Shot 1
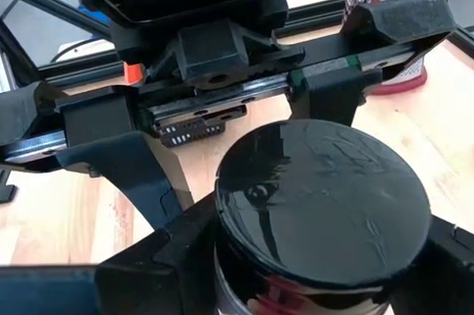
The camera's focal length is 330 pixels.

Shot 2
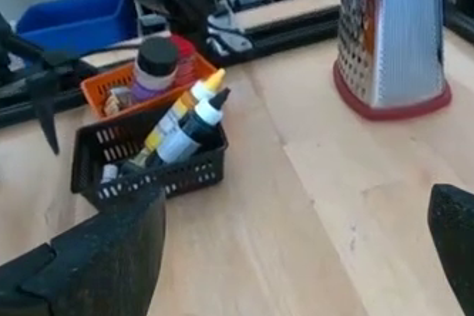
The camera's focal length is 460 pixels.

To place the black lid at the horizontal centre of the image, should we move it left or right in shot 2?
right

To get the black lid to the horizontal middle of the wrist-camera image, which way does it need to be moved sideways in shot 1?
left

